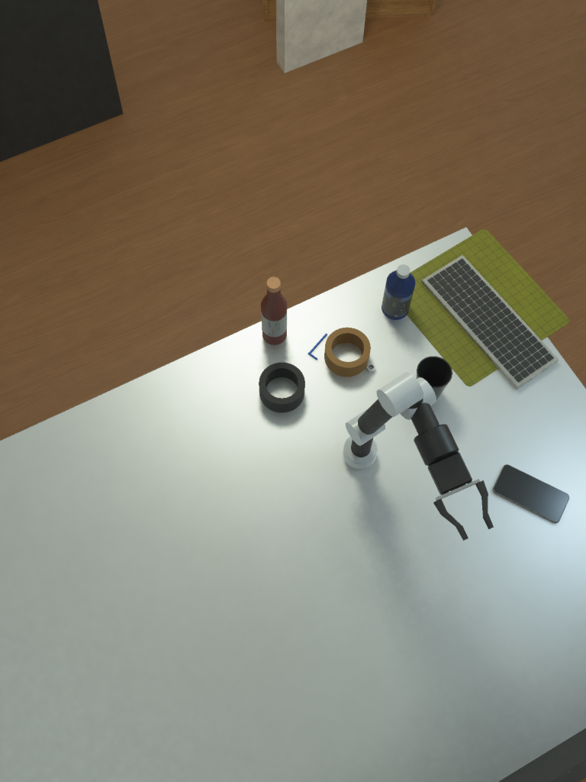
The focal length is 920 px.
The bottle at (274, 314) sits 7ft from the camera.
Comparing how far the spot at (198, 224) and the cup at (435, 373) are from the camera, the farther is the spot at (198, 224).
The distance of the spot at (232, 618) from the cup at (435, 373) is about 2ft.
The range from the camera to the spot at (361, 350) is 7ft.
The distance from the camera to the spot at (524, 340) is 7ft.
The camera sees the spot at (426, 282) at a depth of 7ft.
Measured from the camera, the spot at (217, 411) is 7ft away.
